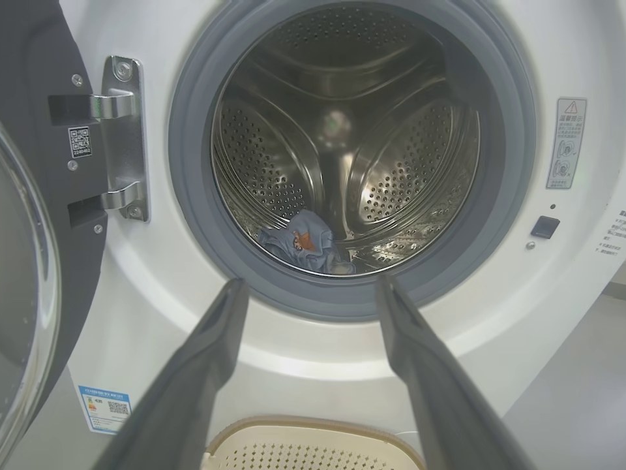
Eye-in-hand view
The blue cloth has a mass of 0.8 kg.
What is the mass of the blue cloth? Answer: 0.8 kg
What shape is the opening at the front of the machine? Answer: The opening is round.
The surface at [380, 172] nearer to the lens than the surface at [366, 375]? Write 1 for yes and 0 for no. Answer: 0
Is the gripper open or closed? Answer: The gripper is open, with a clear gap between its two fingers.
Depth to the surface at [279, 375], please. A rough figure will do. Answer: 39 centimeters
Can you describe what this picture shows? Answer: A gripper with two grey fingers is facing a white front-loading washing machine whose door is swung open to the left. A piece of blue cloth lies at the bottom of the metal drum. Part of a beige container with small holes can be seen below the machine.
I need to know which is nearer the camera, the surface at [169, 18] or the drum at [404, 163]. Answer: the surface at [169, 18]
